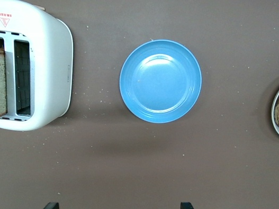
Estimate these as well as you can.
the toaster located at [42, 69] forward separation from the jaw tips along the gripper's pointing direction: 20 centimeters.
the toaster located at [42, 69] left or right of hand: Left.
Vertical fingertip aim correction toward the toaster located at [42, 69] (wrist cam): Up.
